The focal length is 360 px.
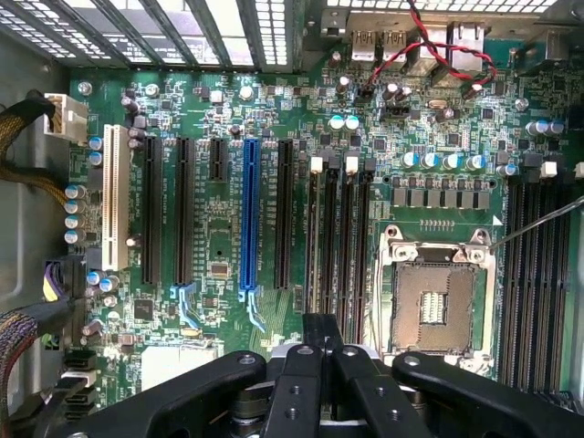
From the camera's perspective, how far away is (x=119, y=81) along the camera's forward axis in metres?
0.220

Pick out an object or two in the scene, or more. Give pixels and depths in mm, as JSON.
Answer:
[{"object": "empty processor socket", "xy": [433, 306], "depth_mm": 225}]

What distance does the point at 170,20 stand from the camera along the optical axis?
0.164m

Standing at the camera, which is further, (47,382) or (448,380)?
(47,382)

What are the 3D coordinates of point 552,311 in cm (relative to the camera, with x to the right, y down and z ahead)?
(16.5, 5.6, 22.4)

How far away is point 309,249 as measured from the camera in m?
0.222

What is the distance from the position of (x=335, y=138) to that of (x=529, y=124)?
12.1cm

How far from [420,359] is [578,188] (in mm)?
192

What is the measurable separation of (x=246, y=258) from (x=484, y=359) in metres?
0.162

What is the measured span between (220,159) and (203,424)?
153 mm

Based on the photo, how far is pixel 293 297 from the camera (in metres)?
0.226

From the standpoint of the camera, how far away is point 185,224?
21.6 centimetres

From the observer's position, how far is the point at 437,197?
0.216 m

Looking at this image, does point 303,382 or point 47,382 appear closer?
point 303,382

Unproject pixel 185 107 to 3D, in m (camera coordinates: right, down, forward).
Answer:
(-0.065, -0.072, 0.222)

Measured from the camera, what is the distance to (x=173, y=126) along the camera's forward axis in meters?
0.222

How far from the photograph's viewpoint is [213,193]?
224 millimetres

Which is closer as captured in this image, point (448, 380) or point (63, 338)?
point (448, 380)
